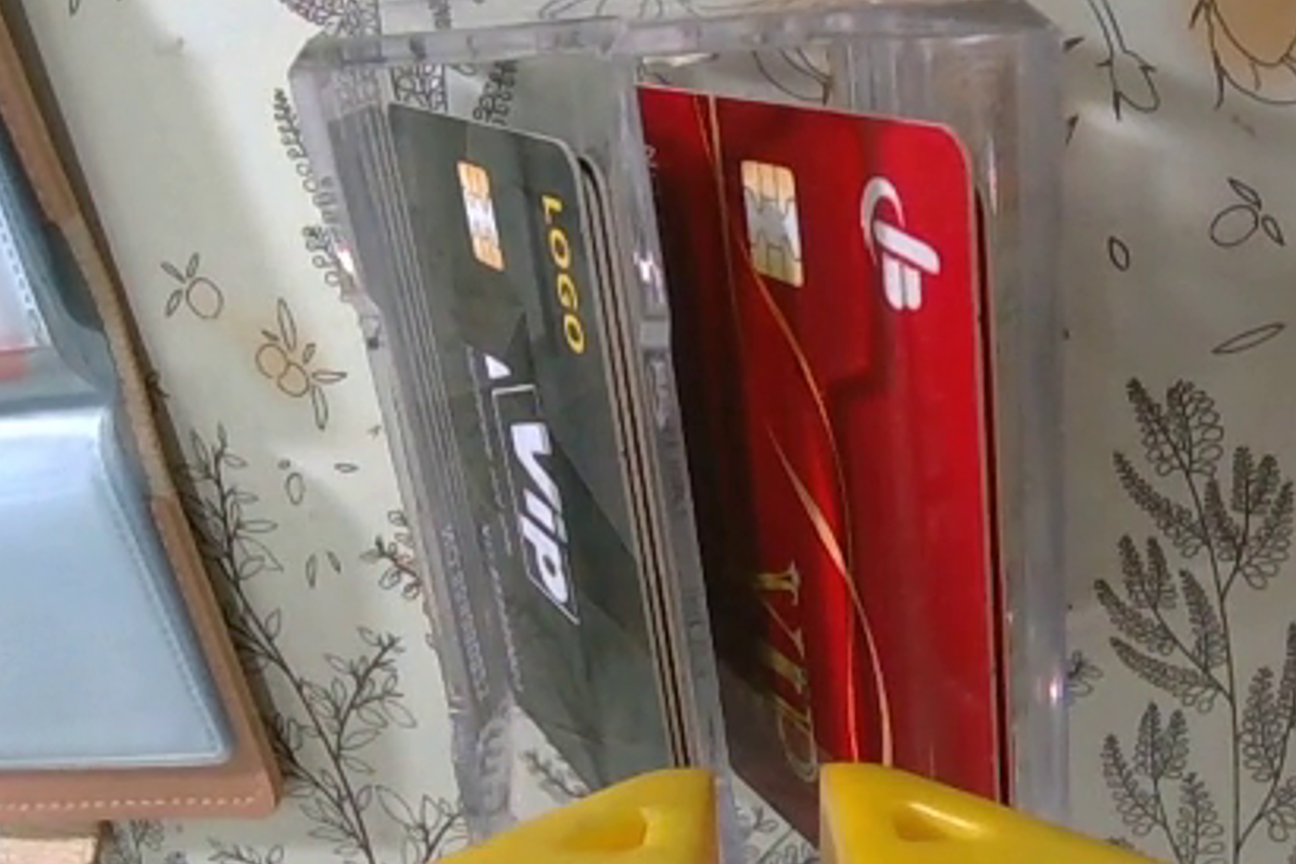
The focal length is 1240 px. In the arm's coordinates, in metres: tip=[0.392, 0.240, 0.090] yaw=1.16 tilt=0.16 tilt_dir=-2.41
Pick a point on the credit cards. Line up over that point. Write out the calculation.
Credit cards: pixel (856, 446)
Where the gripper would land: (810, 593)
Offset right in the image: about 0.005 m
Offset up in the image: about 0.018 m
Image right, in the arm's axes = (cos(yaw), sin(yaw)) = (cos(1.16), sin(1.16)) = (0.399, 0.917)
Image up, in the arm's axes = (-sin(yaw), cos(yaw)) = (-0.917, 0.399)
Move = offset right * image right + offset up * image up = 0.005 * (0.399, 0.917) + 0.018 * (-0.917, 0.399) = (-0.015, 0.012) m
New position = tip + move = (0.392, 0.240) + (-0.015, 0.012) = (0.377, 0.252) m
Length of the move = sqrt((-0.015)^2 + 0.012^2) = 0.019 m
Already lined up (within 0.02 m)? 0.019 < 0.02, so yes
